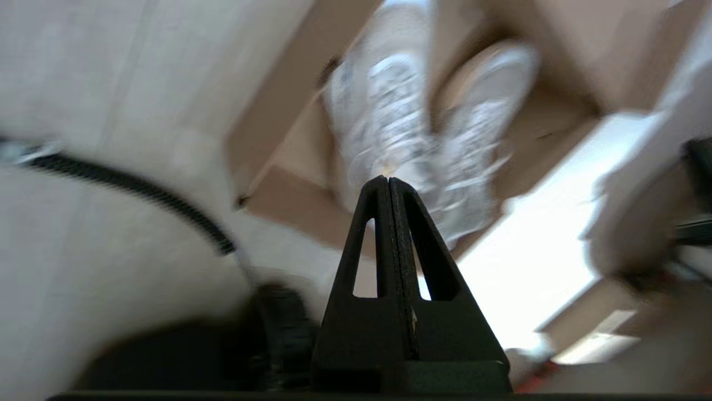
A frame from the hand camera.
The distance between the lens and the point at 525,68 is 44cm.
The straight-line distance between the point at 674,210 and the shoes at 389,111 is 105cm.
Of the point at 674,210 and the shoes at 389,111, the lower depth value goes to the shoes at 389,111.
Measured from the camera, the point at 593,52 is 39cm away.
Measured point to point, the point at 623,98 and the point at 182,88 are 52cm apart.
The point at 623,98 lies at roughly 44cm from the camera.
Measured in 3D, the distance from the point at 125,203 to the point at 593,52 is 58cm.
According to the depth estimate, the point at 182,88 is 40cm from the camera.
